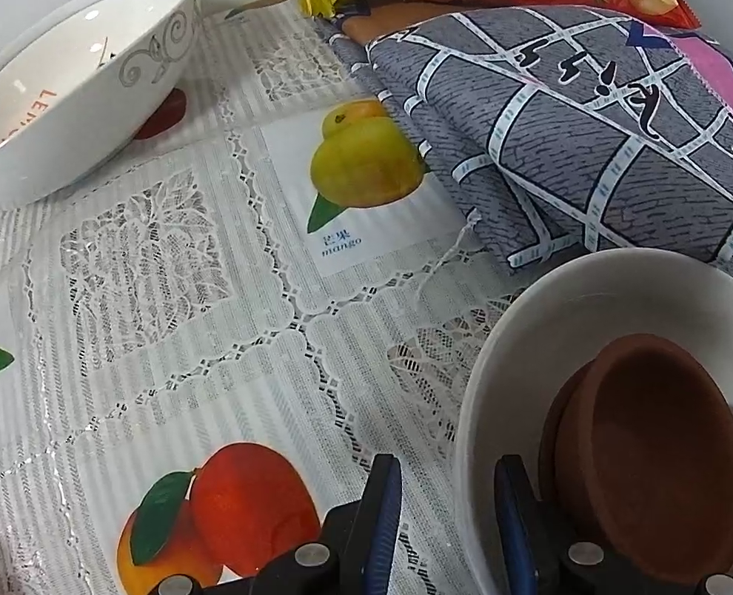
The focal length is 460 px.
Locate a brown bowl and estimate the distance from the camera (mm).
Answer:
(662, 461), 105 mm

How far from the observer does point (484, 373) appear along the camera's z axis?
96 mm

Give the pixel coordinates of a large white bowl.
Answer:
(69, 98)

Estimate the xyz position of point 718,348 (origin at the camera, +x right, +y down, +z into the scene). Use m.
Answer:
(0.110, 0.013, 0.112)

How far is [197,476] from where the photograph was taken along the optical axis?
145mm

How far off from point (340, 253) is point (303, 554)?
5.00 inches

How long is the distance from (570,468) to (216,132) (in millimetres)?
226

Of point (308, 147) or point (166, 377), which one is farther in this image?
point (308, 147)

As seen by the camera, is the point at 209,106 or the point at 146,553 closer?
the point at 146,553

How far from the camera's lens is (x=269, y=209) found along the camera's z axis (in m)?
0.197

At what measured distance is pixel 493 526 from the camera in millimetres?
91

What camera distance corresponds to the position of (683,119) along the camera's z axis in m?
0.185

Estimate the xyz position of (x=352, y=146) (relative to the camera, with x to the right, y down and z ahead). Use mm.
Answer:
(-9, -71, 207)

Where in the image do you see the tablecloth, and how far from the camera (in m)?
(158,313), 0.177 m

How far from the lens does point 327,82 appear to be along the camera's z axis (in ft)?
0.792

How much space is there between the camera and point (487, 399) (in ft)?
0.320

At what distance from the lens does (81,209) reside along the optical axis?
207 millimetres

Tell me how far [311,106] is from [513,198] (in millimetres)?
129

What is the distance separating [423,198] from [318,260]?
54mm

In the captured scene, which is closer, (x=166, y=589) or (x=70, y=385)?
(x=166, y=589)

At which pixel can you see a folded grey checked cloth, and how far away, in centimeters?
(617, 135), 12.3 centimeters
